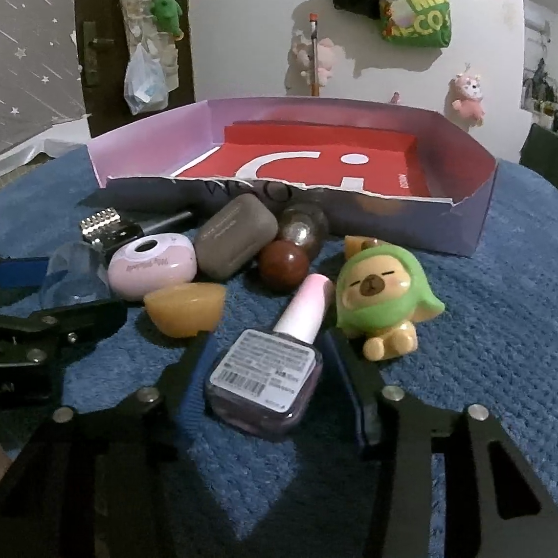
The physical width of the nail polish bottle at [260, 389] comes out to 3.3 centimetres.
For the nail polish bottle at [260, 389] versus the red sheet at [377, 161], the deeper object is the red sheet.
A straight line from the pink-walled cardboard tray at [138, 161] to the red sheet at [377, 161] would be 26.9 centimetres long.
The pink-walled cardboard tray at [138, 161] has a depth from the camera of 29.2 centimetres.
